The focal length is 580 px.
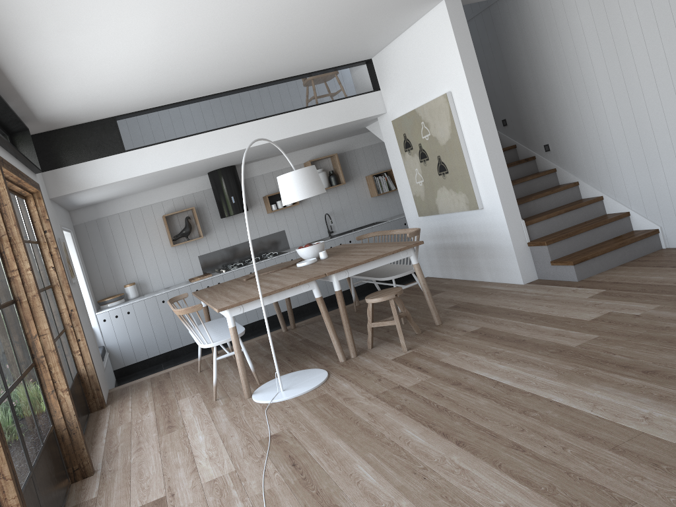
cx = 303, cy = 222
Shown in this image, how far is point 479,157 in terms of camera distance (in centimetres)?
574

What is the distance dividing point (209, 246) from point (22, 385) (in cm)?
511

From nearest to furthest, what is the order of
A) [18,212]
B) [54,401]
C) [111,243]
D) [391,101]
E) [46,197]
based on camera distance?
[54,401] → [18,212] → [46,197] → [391,101] → [111,243]

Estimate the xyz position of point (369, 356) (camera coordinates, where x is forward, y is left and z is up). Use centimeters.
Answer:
(478, -54, -110)

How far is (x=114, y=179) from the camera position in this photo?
6.33 m

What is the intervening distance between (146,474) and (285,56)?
13.4 ft

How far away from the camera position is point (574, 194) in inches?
245

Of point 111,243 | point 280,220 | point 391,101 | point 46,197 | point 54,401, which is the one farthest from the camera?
point 280,220

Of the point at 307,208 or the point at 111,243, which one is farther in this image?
the point at 307,208

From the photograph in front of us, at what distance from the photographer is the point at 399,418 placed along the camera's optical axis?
3.39 metres

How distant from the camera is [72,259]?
24.3ft

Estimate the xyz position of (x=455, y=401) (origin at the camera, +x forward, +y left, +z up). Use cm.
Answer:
(339, -88, -104)

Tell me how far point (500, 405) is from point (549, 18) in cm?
443

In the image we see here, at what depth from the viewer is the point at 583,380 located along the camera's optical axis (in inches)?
125

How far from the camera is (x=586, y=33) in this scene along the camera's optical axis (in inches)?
221

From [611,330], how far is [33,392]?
145 inches

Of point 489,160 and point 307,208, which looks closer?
point 489,160

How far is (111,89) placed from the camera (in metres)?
5.33

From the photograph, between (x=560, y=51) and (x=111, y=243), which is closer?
(x=560, y=51)

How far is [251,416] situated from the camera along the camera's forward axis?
13.7 ft

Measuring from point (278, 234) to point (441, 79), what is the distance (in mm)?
3695

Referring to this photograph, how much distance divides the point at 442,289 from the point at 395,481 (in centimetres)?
398

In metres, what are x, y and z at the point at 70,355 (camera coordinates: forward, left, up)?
(5.47, 2.18, -1.25)
